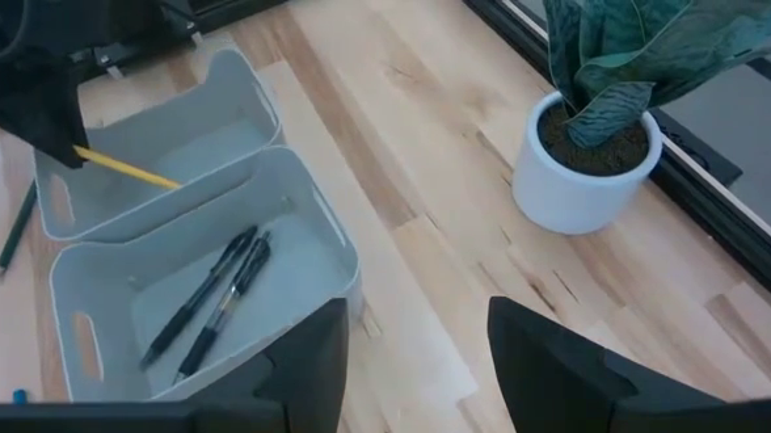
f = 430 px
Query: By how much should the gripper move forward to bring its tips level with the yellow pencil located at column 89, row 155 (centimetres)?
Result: 26.1 cm
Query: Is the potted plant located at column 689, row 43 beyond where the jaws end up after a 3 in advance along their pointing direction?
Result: yes
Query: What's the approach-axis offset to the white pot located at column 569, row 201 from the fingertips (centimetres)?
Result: 21.5 cm
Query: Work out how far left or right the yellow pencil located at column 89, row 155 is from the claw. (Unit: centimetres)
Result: 25.3 cm to the left
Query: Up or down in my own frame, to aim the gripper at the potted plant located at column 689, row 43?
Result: up
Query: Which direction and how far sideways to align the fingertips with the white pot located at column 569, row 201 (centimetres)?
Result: 13.4 cm to the right
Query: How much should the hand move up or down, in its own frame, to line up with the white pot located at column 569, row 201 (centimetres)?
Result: 3.0 cm down
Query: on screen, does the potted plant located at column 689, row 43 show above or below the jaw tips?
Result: above
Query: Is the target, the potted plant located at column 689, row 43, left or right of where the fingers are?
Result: right
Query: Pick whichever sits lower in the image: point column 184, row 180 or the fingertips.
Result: the fingertips
